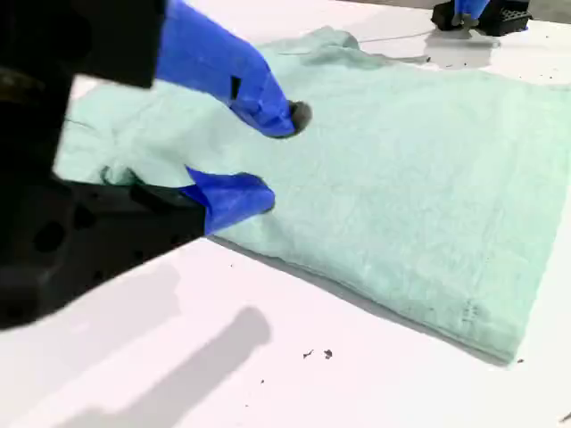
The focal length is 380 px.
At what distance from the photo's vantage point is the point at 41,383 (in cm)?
12.5

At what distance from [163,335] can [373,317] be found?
75 mm

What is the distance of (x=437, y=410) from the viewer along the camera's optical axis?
0.385ft

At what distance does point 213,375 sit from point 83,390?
4.0 cm

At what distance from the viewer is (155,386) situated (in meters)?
0.124

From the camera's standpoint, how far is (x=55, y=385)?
12.5 centimetres

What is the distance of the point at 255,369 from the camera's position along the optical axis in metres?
0.127

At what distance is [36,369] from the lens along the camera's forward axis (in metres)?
0.129

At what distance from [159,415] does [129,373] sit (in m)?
0.019

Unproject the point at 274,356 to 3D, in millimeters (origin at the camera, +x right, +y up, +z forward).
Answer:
(-11, -56, 131)

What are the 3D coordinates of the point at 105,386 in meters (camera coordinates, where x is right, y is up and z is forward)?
(-0.063, -0.063, 0.124)

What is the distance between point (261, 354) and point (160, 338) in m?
0.037

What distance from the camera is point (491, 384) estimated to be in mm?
123

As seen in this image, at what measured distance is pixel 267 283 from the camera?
0.500 ft

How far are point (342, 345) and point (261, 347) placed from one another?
0.028 m

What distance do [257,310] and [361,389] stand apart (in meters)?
0.046

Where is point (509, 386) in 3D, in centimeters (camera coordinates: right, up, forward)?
(6.4, -6.2, 12.3)

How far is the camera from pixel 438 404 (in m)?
0.119
